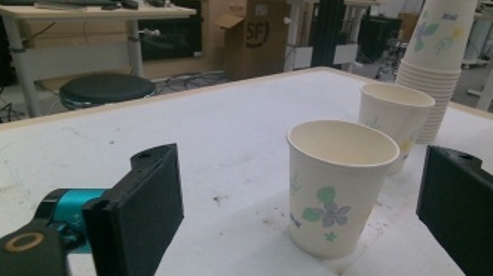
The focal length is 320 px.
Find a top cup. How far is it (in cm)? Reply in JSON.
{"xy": [437, 48], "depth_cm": 37.2}
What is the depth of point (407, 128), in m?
0.310
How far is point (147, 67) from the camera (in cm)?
255.6
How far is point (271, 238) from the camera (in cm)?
24.3
